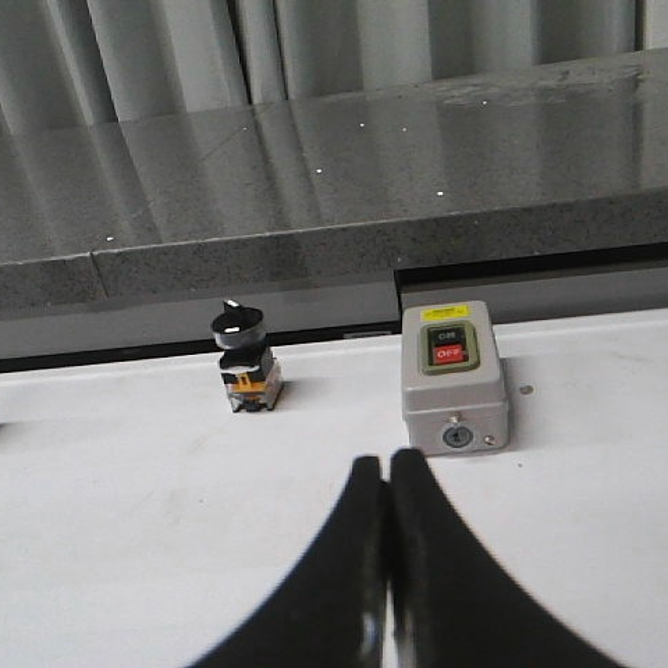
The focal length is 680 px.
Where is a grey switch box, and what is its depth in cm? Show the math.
Position in the image: (454, 380)
Endpoints: (401, 380), (505, 375)
Size in the image = sqrt((505 - 401)^2 + (380 - 375)^2) = 104 px
Physical size: about 5.8 cm
Distance from the camera = focal length * physical size / size in the image = 680 * 5.8 / 104 = 37.9 cm
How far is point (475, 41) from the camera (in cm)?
108.4
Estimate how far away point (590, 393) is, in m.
0.429
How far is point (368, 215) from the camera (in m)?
0.506
